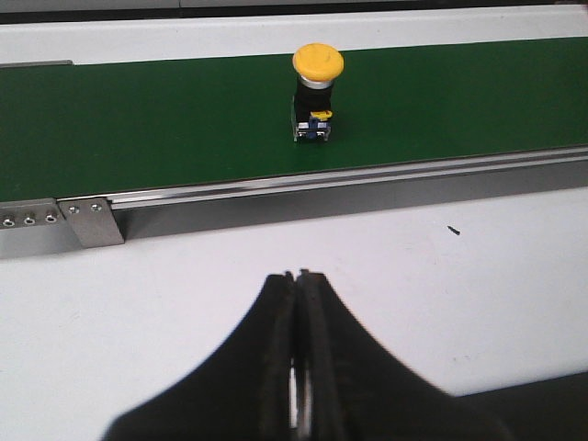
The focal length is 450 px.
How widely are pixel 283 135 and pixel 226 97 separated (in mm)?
67

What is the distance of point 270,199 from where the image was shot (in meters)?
0.433

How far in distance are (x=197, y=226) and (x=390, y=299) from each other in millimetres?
182

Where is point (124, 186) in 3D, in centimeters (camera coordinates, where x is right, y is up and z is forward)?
(-12.9, 1.1, 34.4)

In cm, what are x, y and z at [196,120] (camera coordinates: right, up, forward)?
(-8.5, 6.8, 38.8)

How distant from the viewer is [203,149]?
0.370 meters

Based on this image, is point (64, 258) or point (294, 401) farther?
point (64, 258)

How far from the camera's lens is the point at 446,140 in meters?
0.397

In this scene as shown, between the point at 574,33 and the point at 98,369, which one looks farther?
the point at 574,33

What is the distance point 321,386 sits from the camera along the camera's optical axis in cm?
7.2

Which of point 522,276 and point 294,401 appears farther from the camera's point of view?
point 522,276

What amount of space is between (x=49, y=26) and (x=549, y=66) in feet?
1.869

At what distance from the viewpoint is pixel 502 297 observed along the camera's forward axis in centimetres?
39.4

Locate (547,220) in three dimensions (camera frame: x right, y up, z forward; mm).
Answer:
(247, -20, 446)

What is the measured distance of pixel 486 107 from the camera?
42.5 cm

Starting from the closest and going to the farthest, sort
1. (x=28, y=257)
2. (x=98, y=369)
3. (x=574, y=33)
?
(x=98, y=369) → (x=28, y=257) → (x=574, y=33)

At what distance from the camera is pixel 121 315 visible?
1.169ft

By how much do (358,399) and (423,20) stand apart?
0.642 metres

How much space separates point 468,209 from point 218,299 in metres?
0.255

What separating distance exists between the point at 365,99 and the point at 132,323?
0.278 m

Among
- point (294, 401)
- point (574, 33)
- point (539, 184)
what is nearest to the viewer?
point (294, 401)

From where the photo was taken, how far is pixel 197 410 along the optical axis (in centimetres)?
6.1

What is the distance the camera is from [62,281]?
36.8cm
